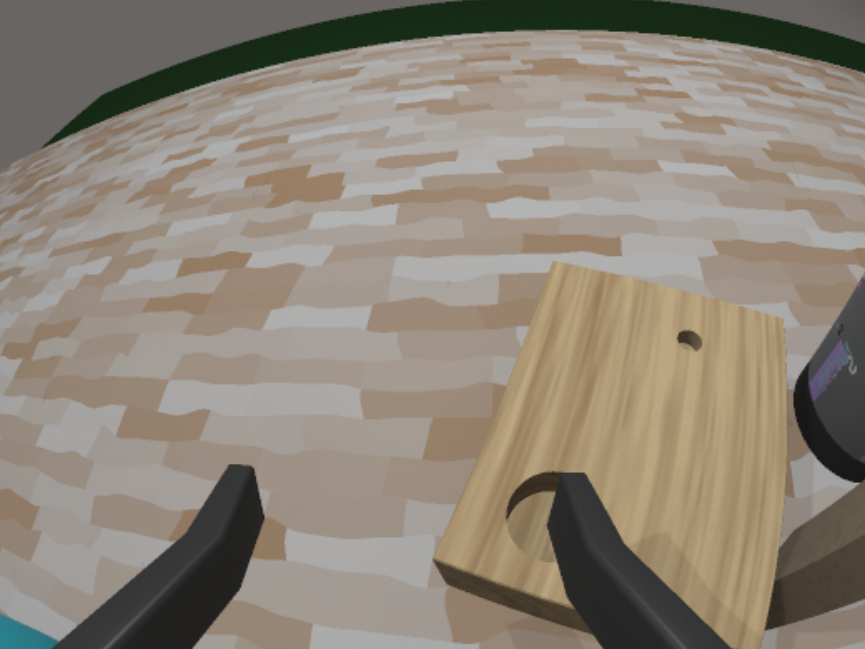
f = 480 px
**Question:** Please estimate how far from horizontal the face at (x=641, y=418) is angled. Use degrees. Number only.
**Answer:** 0

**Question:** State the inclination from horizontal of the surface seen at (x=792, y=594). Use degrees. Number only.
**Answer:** 90

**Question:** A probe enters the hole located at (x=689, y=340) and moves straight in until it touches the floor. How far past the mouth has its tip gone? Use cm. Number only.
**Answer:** 0.7

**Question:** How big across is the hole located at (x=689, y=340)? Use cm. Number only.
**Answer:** 0.9

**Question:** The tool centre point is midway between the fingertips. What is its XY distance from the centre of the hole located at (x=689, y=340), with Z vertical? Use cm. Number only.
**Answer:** 10.6

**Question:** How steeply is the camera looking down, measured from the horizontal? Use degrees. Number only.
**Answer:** 49

